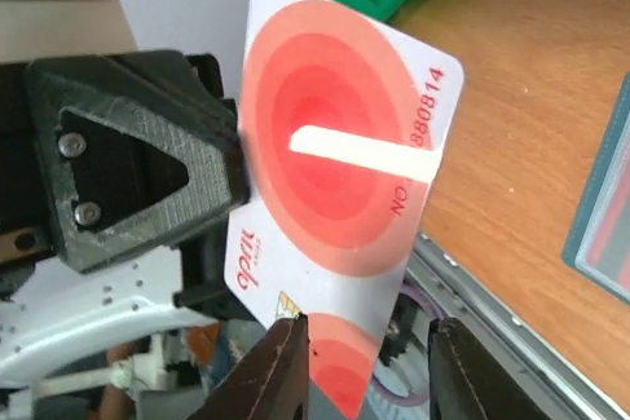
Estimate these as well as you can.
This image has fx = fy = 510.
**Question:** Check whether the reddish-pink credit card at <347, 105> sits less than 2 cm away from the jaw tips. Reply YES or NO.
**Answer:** NO.

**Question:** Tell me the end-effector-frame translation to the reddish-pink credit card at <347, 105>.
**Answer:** 0.4 cm left; 4.2 cm up; 1.6 cm forward.

